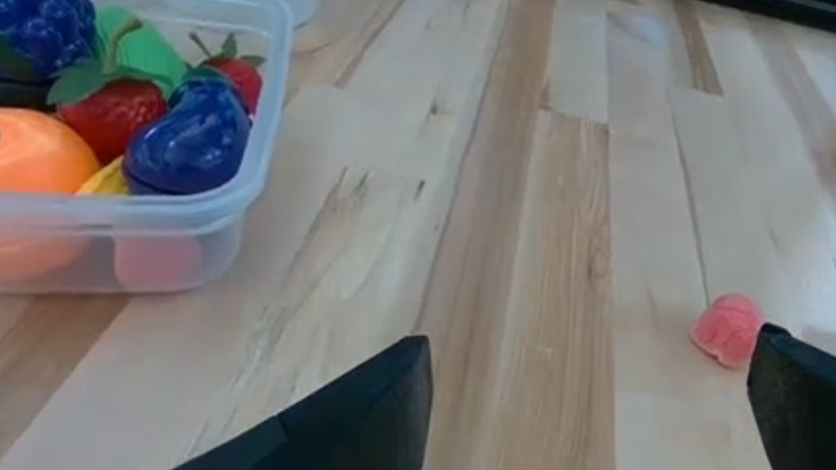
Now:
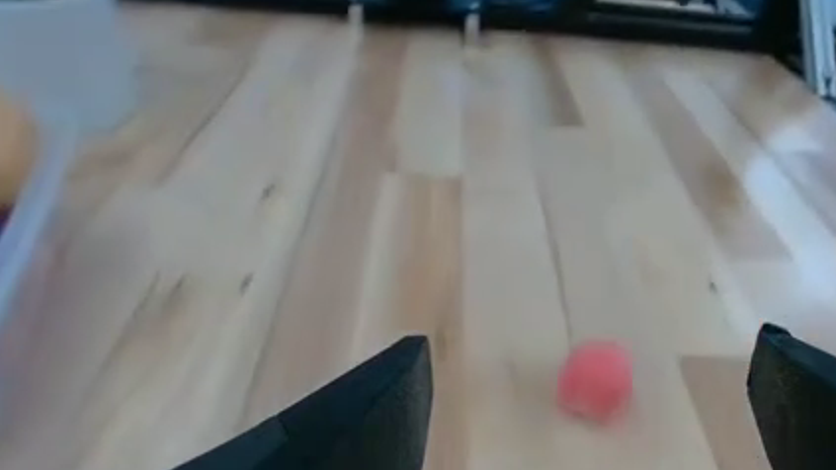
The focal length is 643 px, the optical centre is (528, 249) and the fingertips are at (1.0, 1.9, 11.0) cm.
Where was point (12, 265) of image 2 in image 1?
[270, 135]
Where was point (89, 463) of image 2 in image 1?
[301, 318]
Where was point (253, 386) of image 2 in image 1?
[430, 280]
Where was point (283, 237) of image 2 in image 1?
[449, 154]
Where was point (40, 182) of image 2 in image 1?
[278, 66]
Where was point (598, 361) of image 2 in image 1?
[734, 313]
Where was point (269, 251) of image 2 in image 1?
[438, 165]
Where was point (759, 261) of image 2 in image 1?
out of view
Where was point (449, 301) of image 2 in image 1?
[598, 236]
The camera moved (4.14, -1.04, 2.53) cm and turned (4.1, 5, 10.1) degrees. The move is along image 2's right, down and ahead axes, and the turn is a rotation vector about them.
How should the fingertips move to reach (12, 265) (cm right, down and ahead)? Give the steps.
Same point in image 1: (270, 135)
Lens distortion: small
Without the rotation = (270, 135) rotated by (-4.1, -5, -10.1) degrees = (192, 231)
Shift in x = 192 - 12 = 180 px
Pixels from centre = 192 - 528 = -336 px
Depth = (focal length * move right - pixels from centre * move ahead) / shift = (643 * 4.14 - (-336) * 2.53) / 180 = (2662.02 - (-850.08)) / 180 = 3512.1 / 180 = 19.5 cm
Right of the camera ~ -15.9 cm
Down from the camera ~ 0.5 cm
Offset = (right, down, depth) - fingertips = (-15.9, 0.5, 19.5) - (1.0, 1.9, 11.0) = (-16.9, -1.4, 8.5) cm
If I closed now, would that point be between the fingertips? no
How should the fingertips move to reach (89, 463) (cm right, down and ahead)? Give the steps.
Same point in image 1: (301, 318)
Lens distortion: small
Without the rotation = (301, 318) rotated by (-4.1, -5, -10.1) degrees = (253, 414)
Shift in x = 253 - 89 = 164 px
Pixels from centre = 253 - 528 = -275 px
Depth = (focal length * move right - pixels from centre * move ahead) / shift = (643 * 4.14 - (-275) * 2.53) / 164 = (2662.02 - (-695.75)) / 164 = 3357.77 / 164 = 20.5 cm
Right of the camera ~ -14.2 cm
Down from the camera ~ 6.9 cm
Offset = (right, down, depth) - fingertips = (-14.2, 6.9, 20.5) - (1.0, 1.9, 11.0) = (-15.2, 5.0, 9.5) cm
If I closed now, would that point be between the fingertips? no
